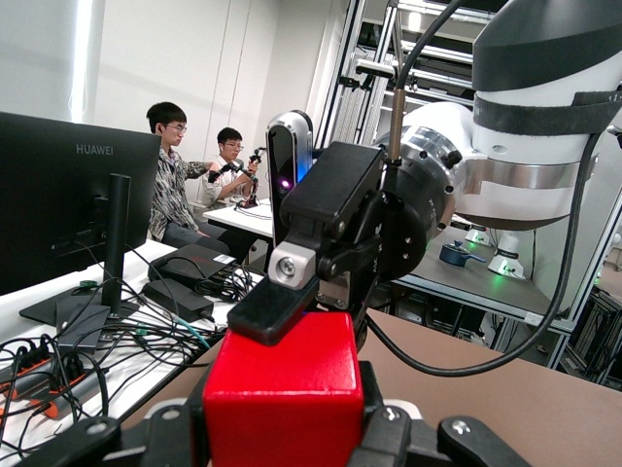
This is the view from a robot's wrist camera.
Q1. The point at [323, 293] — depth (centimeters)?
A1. 20.4 cm

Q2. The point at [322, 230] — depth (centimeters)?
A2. 17.2 cm

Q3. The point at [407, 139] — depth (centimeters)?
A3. 27.7 cm

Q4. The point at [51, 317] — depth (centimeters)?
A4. 80.5 cm

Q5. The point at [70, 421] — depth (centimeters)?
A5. 57.2 cm

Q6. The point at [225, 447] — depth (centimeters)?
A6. 11.2 cm

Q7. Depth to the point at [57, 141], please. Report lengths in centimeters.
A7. 69.9 cm

